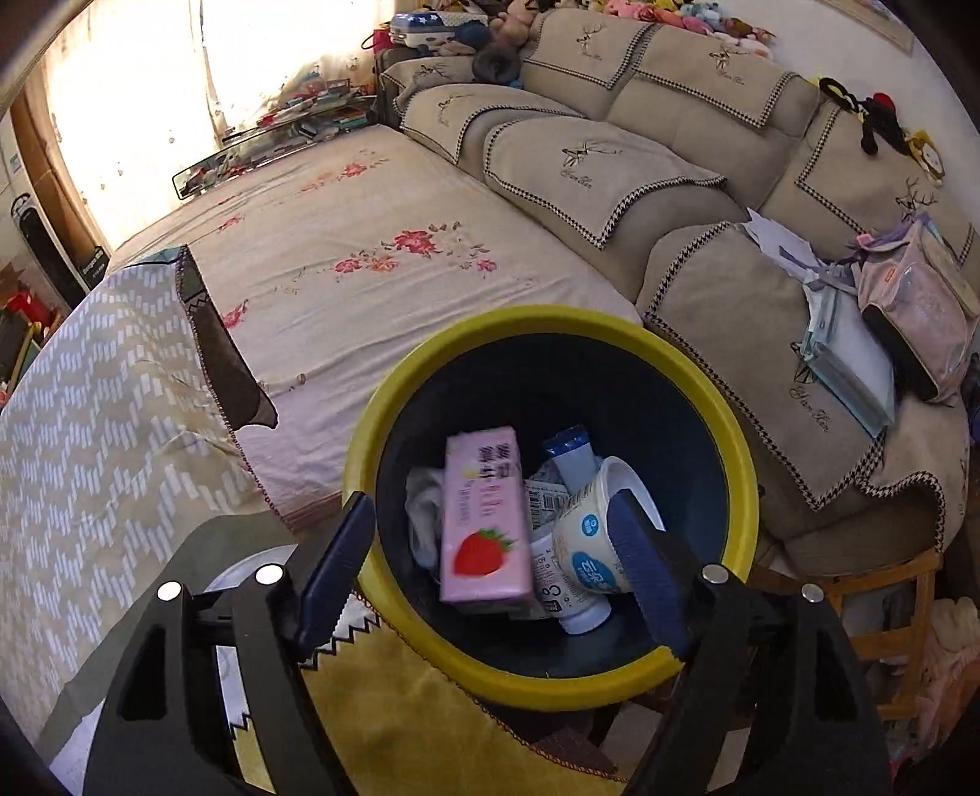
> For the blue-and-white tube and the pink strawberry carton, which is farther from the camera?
The blue-and-white tube
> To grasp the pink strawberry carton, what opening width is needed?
5.4 centimeters
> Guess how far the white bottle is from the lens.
22.9 centimeters
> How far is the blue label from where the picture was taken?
19.6 centimeters
